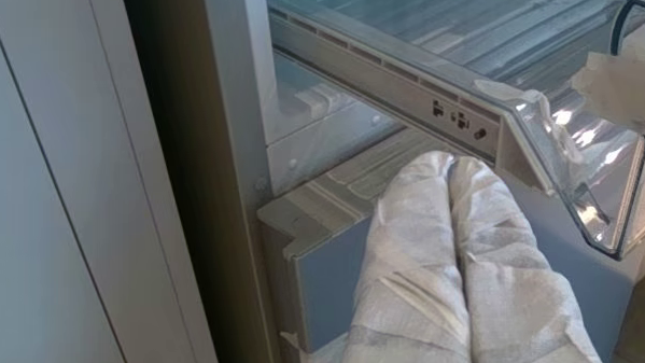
1. Of the two, the spot at pixel 457,137 and the spot at pixel 293,68, which one is farther back? Answer in JSON.
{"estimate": "spot at pixel 293,68"}
2. Of the two, the spot at pixel 563,55 and the spot at pixel 69,288, which one is farther back? Answer in JSON.
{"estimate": "spot at pixel 563,55"}
3. Please tell me the depth of the spot at pixel 184,199 as seen from the camera. [millimeters] Answer in JSON.
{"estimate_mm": 530}
4. dist the spot at pixel 69,288 to the spot at pixel 184,199, in millimeters? Answer in JSON.
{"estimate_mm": 116}
